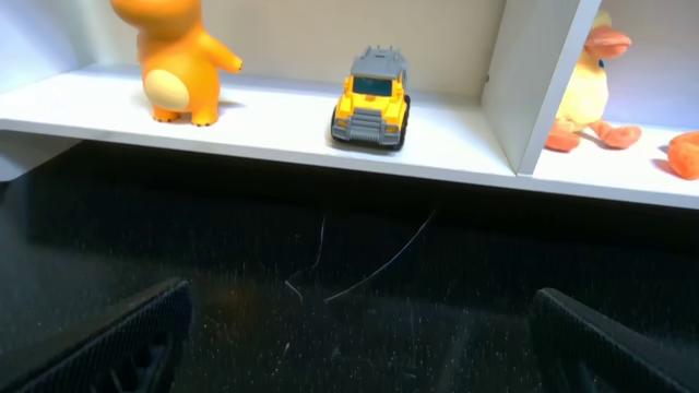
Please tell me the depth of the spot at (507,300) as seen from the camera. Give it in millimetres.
292

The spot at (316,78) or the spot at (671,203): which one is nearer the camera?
spot at (671,203)

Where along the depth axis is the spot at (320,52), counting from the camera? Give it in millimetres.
441

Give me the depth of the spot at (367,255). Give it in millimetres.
331

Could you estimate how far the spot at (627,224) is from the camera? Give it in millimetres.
385

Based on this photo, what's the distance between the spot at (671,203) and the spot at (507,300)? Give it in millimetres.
149

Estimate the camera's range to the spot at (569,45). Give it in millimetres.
230

